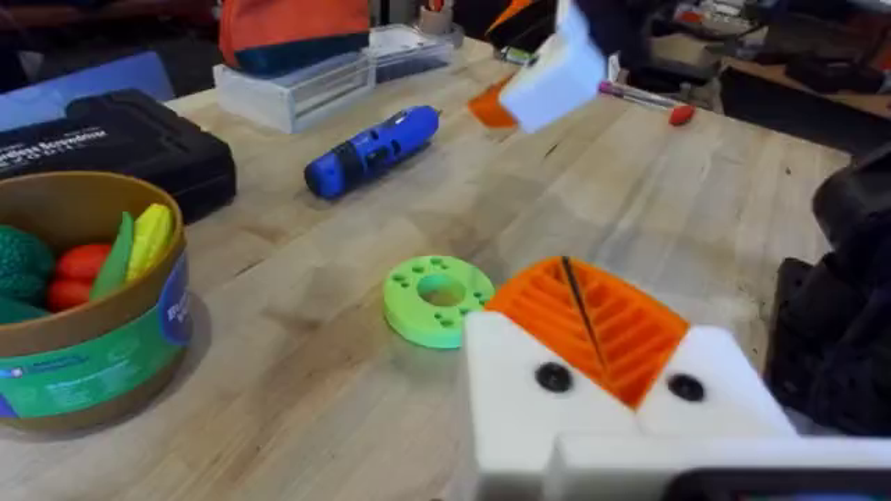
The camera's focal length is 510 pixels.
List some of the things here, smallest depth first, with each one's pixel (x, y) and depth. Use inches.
- brown bucket: [96, 362]; 10.1 in
- red toy tomato: [61, 294]; 11.4 in
- yellow toy corn: [153, 228]; 11.5 in
- red toy tomato: [84, 263]; 11.8 in
- green plastic ring: [426, 299]; 15.9 in
- black tool case: [128, 132]; 17.3 in
- blue electric screwdriver: [376, 149]; 20.7 in
- clear plastic box: [293, 102]; 23.1 in
- clear plastic box: [397, 52]; 30.2 in

